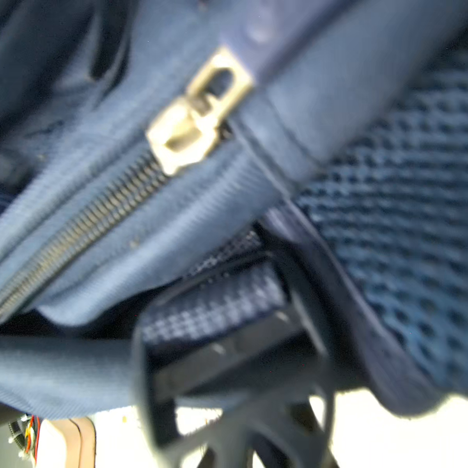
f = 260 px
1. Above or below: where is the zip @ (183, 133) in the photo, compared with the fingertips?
above
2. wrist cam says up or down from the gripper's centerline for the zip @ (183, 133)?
up
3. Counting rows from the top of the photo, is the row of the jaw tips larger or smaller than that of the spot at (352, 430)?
smaller
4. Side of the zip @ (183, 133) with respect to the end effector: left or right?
left
